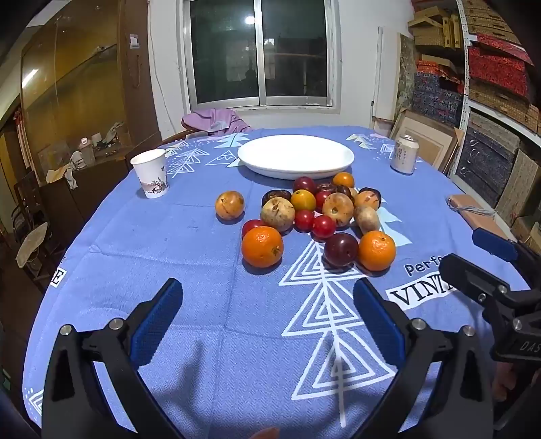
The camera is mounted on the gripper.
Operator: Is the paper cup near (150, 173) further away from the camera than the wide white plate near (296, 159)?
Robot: no
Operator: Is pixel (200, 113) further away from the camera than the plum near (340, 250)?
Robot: yes
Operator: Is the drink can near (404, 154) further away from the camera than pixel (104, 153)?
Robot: no
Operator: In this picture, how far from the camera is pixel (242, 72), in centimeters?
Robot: approximately 127.5cm
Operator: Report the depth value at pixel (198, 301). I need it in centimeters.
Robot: approximately 19.6cm
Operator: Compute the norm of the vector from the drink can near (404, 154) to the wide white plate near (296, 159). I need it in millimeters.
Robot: approximately 268mm
